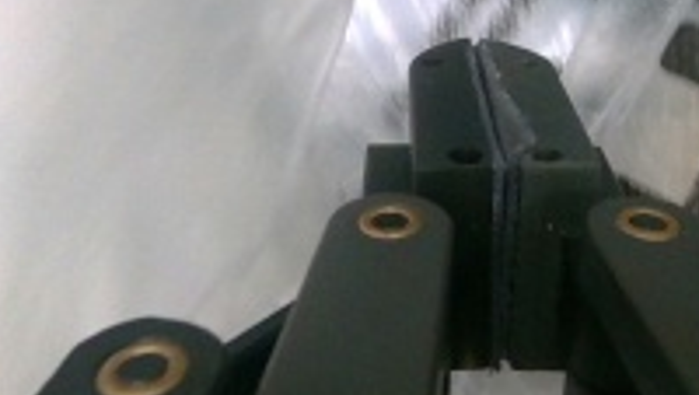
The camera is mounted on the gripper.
Q: i need the depth for the surface at (393,214)
Use cm. Just the number.
A: 8.0
Q: For this image, determine the depth of the surface at (539,288). Use cm. Just the number.
A: 8.5
Q: I want to know how far the surface at (588,291) is from the camera. Use cm. Just the number.
A: 7.4
Q: How far off is the surface at (546,323) from whoever took this picture, in cm? Just the number.
A: 8.6
Q: what depth is the surface at (616,221) at
Use cm. Just the number.
A: 7.5
Q: What's the length of the vector from the surface at (393,214) to the surface at (539,288), in cm? Just the number.
A: 1.9
Q: At what distance from the camera does the surface at (235,382) appear, in cm? Just the number.
A: 6.8
